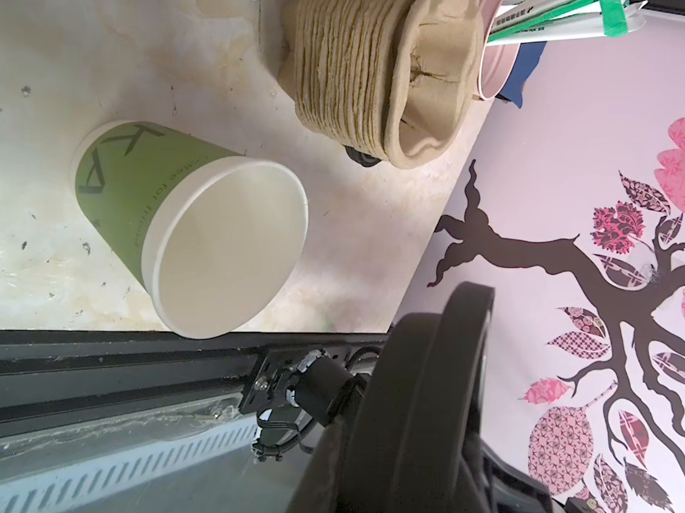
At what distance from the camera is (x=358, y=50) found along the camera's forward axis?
0.756 feet

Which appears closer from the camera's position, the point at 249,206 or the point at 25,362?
the point at 249,206

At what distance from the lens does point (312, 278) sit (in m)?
0.475

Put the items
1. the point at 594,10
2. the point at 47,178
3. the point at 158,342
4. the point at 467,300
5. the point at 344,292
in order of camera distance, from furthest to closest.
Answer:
the point at 344,292
the point at 158,342
the point at 594,10
the point at 47,178
the point at 467,300

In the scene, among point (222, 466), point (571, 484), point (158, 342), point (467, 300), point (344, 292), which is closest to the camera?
point (467, 300)

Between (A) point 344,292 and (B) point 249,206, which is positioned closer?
(B) point 249,206

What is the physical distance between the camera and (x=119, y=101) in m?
0.239

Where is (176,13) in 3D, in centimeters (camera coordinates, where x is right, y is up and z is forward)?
(-9.7, 13.5, 23.9)

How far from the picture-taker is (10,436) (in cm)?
27.7

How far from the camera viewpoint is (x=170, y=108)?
262 millimetres

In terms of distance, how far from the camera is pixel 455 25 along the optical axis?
26.6 centimetres

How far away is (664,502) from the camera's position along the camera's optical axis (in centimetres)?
58.6

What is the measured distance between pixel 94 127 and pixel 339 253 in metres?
0.305

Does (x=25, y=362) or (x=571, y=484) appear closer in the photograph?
(x=25, y=362)

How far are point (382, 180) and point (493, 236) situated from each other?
0.346m

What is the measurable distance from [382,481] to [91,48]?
0.242 meters

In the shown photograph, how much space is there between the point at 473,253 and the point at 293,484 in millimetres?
475

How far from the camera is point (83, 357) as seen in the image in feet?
0.987

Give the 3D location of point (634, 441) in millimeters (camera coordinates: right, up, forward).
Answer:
(451, -264, 610)

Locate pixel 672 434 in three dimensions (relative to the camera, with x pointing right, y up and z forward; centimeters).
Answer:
(49.5, -24.8, 58.9)

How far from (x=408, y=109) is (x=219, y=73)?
0.452 ft

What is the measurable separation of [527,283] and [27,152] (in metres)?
0.708

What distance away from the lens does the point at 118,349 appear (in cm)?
31.4
